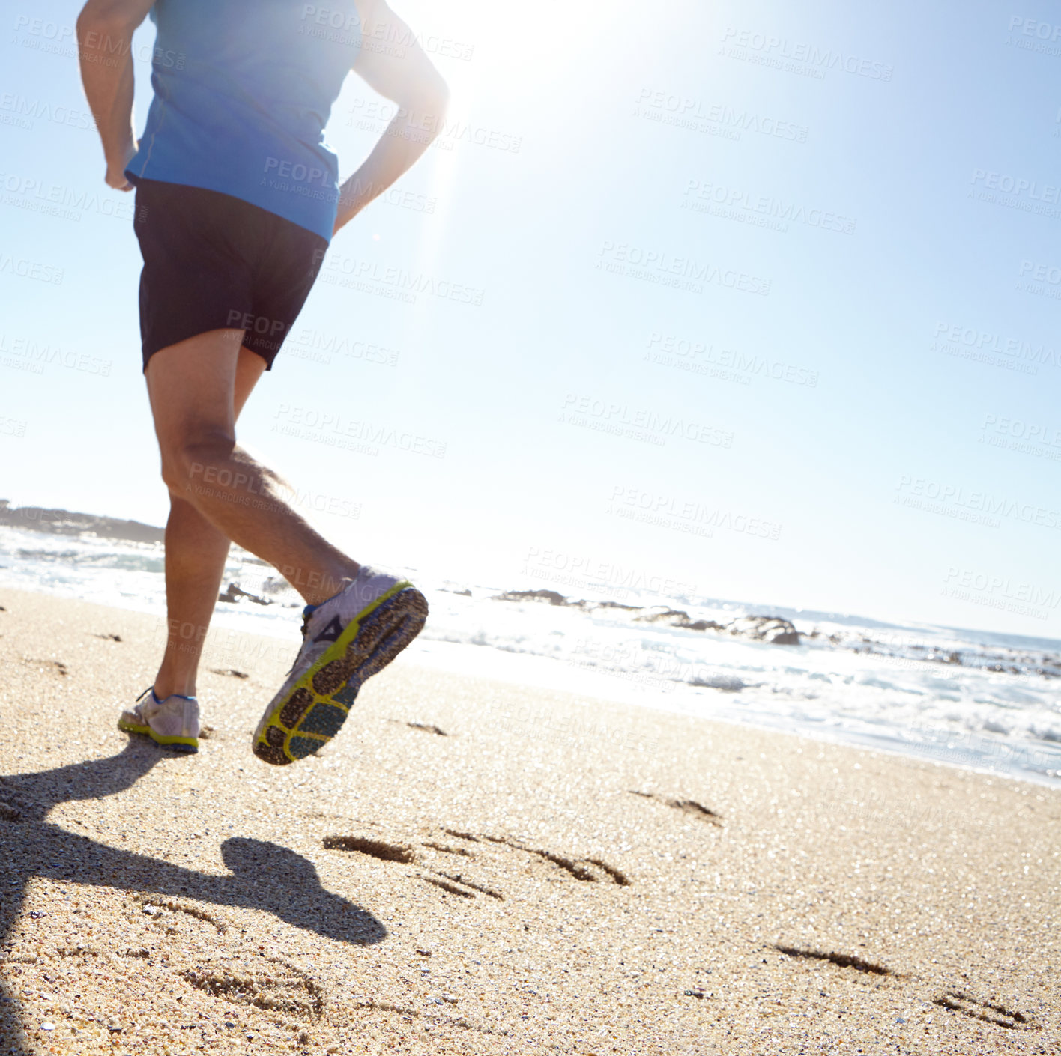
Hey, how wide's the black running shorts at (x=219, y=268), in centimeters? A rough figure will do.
33
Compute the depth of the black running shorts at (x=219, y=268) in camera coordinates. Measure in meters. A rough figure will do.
1.76
